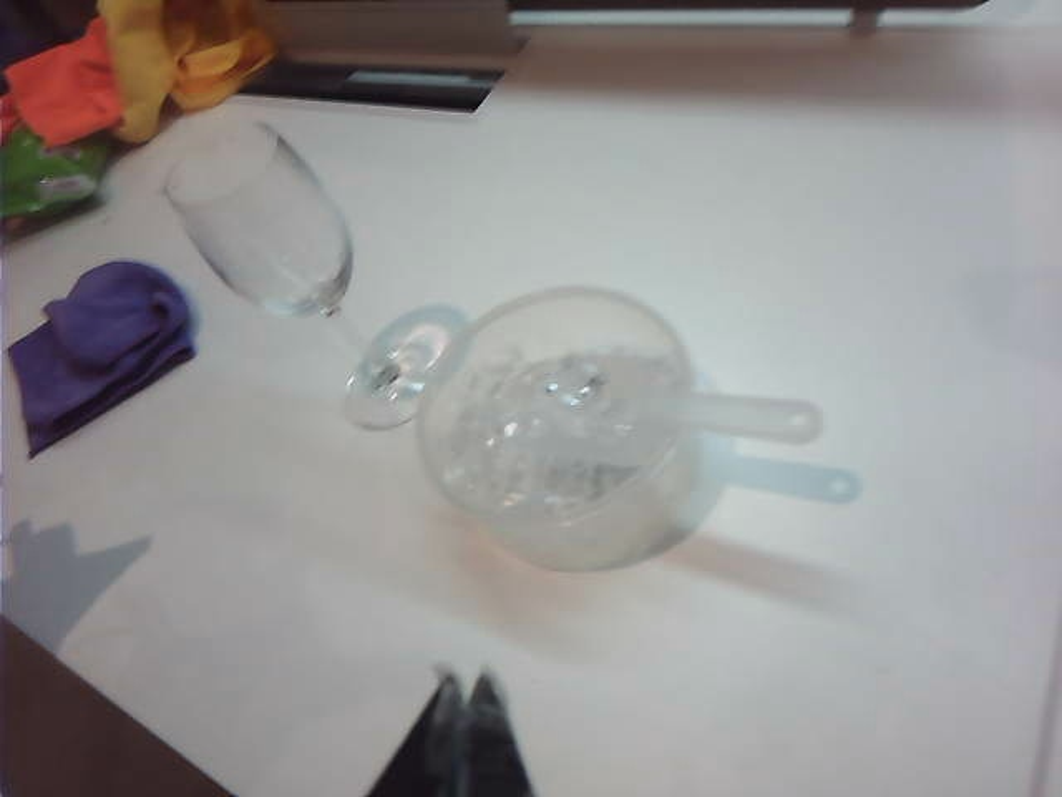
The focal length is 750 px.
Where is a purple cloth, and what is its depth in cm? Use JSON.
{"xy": [100, 339], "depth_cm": 62.9}
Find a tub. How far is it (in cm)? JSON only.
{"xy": [555, 432], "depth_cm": 40.7}
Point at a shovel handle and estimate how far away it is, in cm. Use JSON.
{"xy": [757, 417], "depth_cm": 41.4}
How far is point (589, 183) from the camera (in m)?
0.611
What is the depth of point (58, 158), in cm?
79.6
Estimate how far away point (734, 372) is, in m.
0.467
